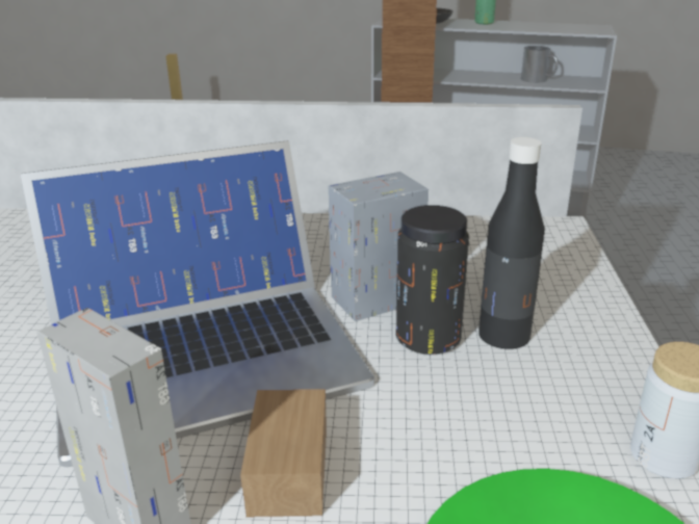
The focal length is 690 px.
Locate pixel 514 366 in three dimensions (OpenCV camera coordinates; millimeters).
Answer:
(178, 113, 740)

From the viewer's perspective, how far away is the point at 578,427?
25.73 inches

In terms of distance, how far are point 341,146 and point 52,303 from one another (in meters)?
0.57

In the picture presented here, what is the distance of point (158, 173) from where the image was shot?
0.81m

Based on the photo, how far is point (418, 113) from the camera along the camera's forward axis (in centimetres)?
115.6

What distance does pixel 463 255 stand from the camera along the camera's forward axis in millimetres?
710

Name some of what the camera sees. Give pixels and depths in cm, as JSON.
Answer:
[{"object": "box", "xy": [115, 420], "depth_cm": 45.8}, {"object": "laptop", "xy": [195, 276], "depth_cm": 82.5}, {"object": "block", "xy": [285, 454], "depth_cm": 56.4}, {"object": "bottle", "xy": [513, 254], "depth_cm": 71.1}]

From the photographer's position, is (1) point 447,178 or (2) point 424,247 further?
(1) point 447,178

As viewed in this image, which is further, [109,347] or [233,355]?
[233,355]

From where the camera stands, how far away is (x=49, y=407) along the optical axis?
69.5 cm

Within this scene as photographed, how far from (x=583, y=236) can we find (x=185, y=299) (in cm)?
57.9

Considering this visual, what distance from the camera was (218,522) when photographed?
0.56m

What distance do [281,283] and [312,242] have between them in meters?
0.16

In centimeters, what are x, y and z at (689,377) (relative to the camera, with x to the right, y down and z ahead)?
(27.1, 9.3, 54.4)

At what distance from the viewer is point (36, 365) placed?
0.76 meters

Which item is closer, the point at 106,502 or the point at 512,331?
the point at 106,502

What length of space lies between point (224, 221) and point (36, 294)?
0.27 meters

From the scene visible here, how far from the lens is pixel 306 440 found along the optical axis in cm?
57.8
